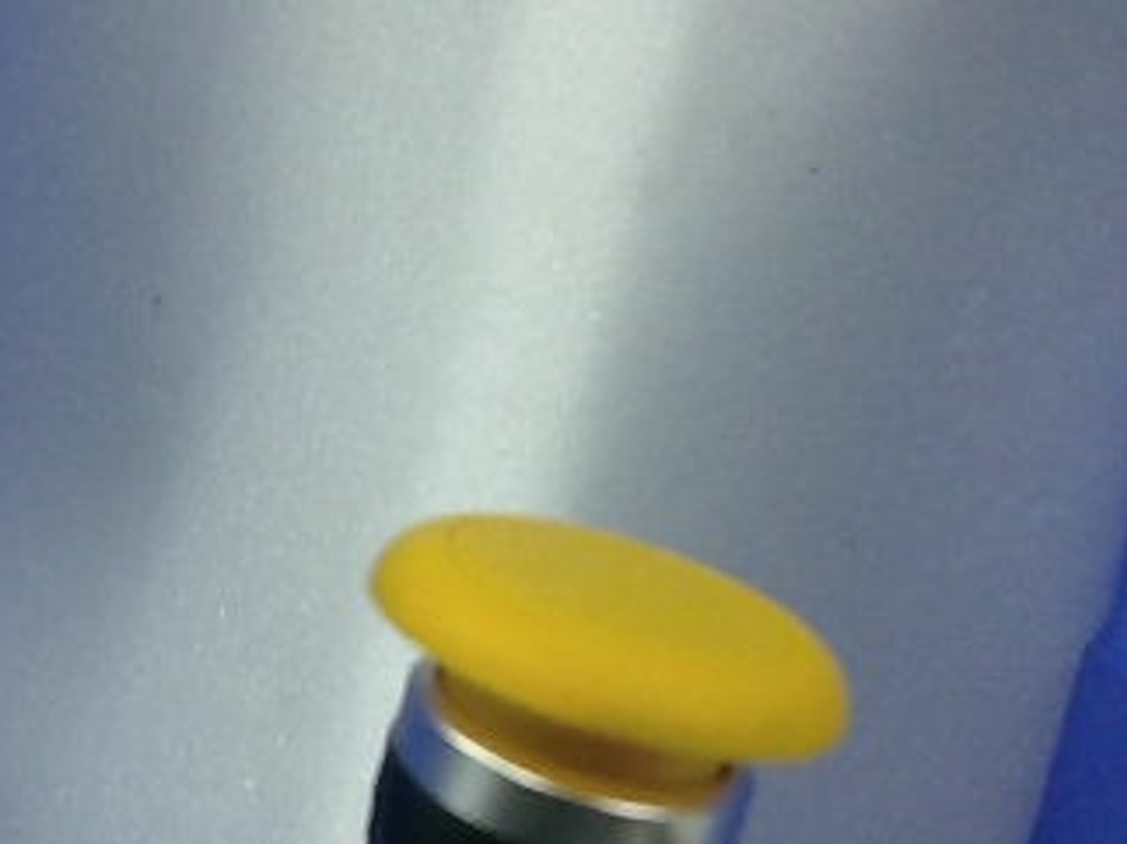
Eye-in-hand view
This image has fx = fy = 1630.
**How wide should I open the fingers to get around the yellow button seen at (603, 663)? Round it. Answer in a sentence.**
The width across the yellow button seen at (603, 663) works out to 4 centimeters.

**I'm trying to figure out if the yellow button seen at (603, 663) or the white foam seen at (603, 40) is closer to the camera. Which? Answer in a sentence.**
Looking at the yellow button seen at (603, 663) and the white foam seen at (603, 40), what sits nearer the lens is the yellow button.

